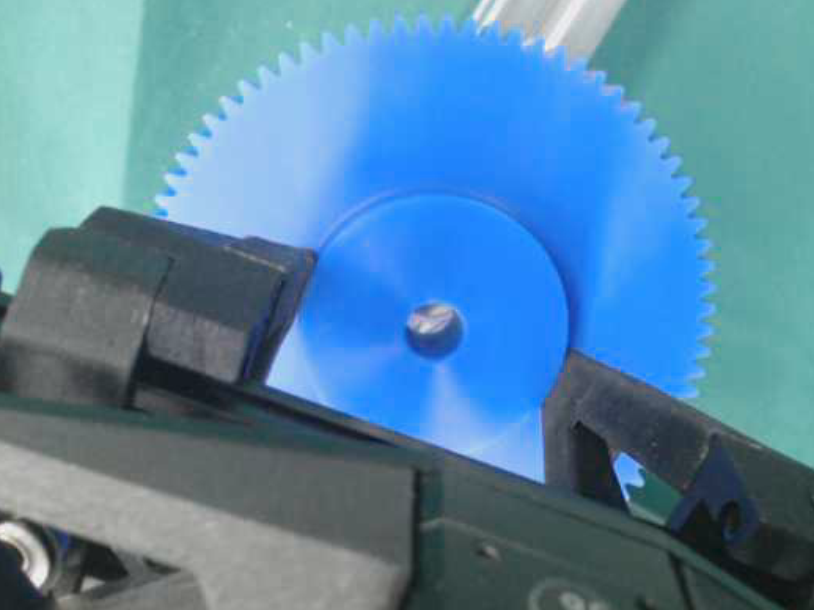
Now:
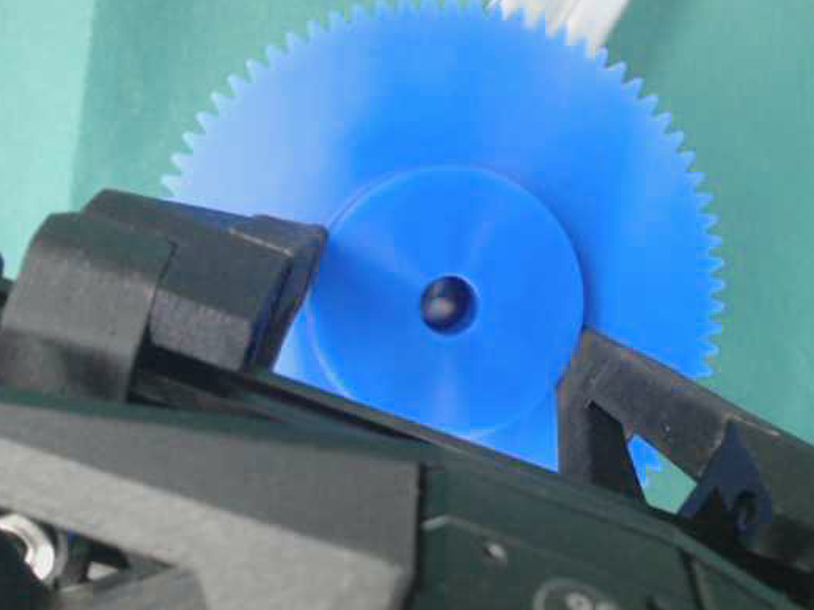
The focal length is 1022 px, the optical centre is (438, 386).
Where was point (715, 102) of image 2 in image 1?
[768, 20]
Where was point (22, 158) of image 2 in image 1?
[76, 82]
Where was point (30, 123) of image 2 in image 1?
[82, 46]
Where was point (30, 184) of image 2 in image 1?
[84, 109]
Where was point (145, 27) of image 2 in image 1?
out of view
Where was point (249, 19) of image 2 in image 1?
out of view
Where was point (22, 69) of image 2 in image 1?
out of view
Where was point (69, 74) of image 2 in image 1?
out of view
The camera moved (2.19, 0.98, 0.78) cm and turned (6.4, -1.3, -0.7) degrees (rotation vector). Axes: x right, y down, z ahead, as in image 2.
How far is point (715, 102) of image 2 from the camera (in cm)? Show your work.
Match in image 1: (768, 20)
Lens distortion: small
With the camera's turn undone = (768, 20) rotated by (-6.4, 1.3, 0.7) degrees = (786, 146)
Parallax in x = 786 − 715 = 71 px
Pixels from centre = 786 − 438 = 348 px
Depth = (focal length × move right − pixels from centre × move ahead) / parallax = (1022 × 2.19 − 348 × 0.78) / 71 = (2238.18 − 271.44) / 71 = 1966.74 / 71 = 27.7 cm
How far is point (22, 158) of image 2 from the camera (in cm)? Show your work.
Match in image 1: (76, 82)
Lens distortion: small
With the camera's turn undone = (76, 82) rotated by (-6.4, 1.3, 0.7) degrees = (114, 200)
Parallax in x = 114 − 22 = 92 px
Pixels from centre = 114 − 438 = -324 px
Depth = (focal length × move right − pixels from centre × move ahead) / parallax = (1022 × 2.19 − (-324) × 0.78) / 92 = (2238.18 − (-252.72)) / 92 = 2490.9 / 92 = 27.1 cm
